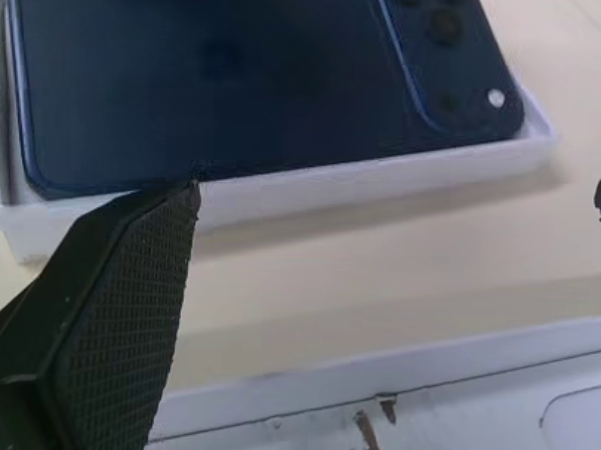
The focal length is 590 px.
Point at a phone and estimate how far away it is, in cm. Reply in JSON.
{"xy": [179, 71], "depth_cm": 17.2}
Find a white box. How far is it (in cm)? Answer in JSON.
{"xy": [34, 222], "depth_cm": 14.3}
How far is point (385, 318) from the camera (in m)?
0.159
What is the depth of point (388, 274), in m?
0.168
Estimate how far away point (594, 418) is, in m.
0.151
